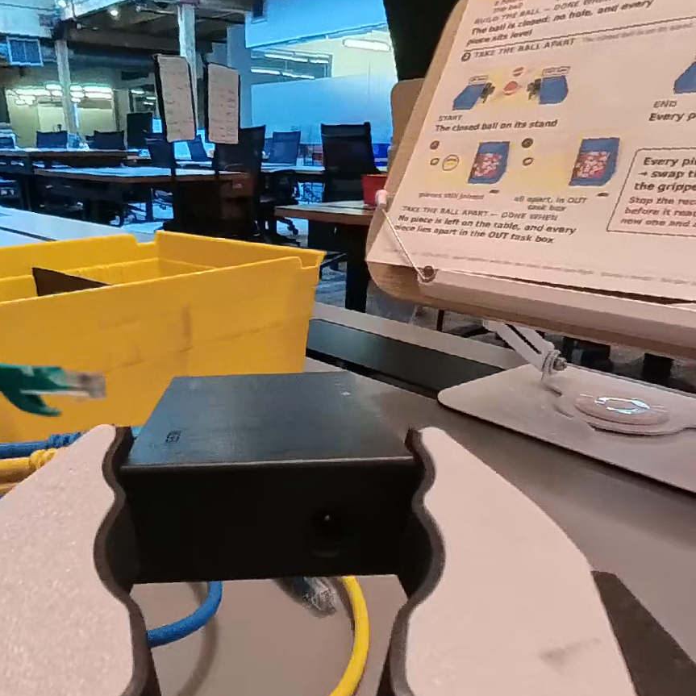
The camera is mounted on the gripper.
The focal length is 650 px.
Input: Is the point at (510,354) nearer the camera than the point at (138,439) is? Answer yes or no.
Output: no
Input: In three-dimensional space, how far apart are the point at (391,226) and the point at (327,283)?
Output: approx. 4488 mm
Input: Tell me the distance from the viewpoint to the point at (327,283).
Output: approx. 4936 mm
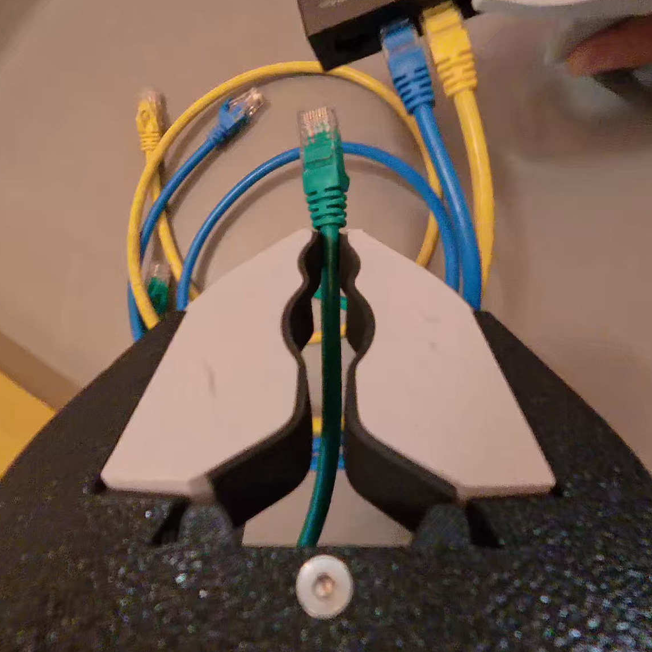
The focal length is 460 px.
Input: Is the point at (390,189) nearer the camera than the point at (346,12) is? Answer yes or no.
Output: no
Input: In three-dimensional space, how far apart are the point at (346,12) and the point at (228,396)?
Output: approx. 123 mm
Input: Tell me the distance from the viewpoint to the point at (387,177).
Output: approx. 246 mm
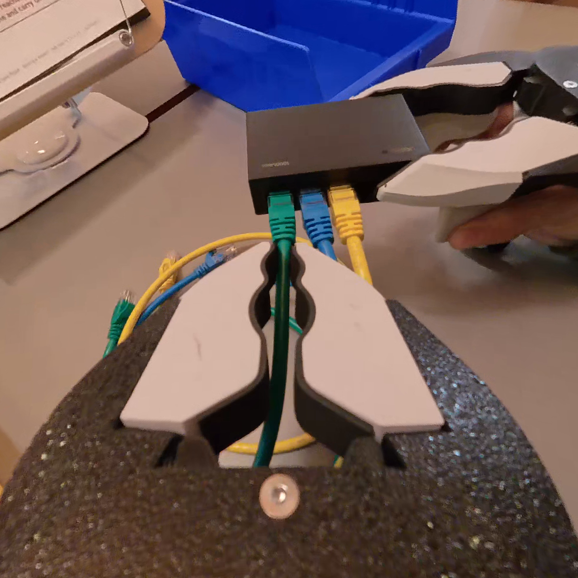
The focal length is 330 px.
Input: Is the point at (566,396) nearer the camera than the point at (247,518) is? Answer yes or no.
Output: no
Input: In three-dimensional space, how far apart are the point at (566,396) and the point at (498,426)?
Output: approx. 186 mm
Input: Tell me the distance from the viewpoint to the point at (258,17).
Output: approx. 462 mm
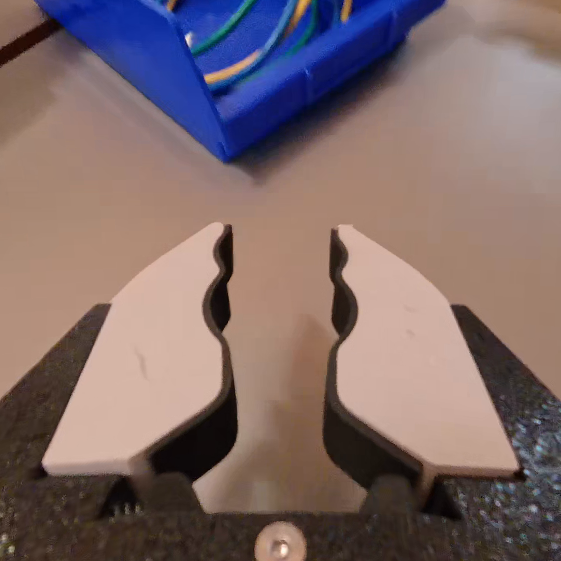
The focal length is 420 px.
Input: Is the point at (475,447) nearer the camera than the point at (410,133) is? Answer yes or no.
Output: yes
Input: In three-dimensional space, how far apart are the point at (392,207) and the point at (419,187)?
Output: approx. 24 mm
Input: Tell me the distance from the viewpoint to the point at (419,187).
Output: approx. 252 mm
